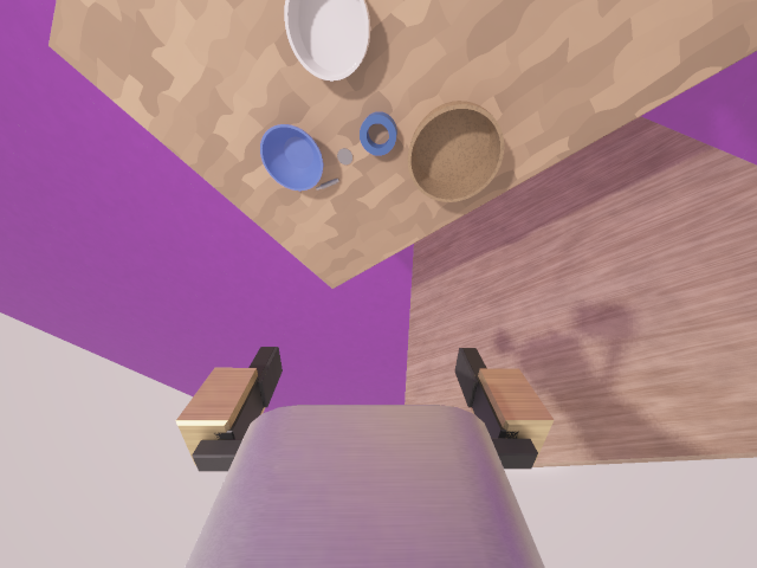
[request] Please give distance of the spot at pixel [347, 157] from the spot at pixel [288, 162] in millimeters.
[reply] 97
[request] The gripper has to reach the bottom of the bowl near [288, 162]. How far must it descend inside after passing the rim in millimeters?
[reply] 31
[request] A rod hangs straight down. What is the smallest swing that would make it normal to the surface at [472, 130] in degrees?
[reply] 0
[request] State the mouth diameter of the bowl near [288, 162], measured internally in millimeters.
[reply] 88
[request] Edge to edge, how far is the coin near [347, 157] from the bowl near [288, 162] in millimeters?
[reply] 27
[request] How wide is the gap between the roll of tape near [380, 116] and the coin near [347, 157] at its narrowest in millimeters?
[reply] 26
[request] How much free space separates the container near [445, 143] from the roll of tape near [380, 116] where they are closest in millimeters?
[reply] 22
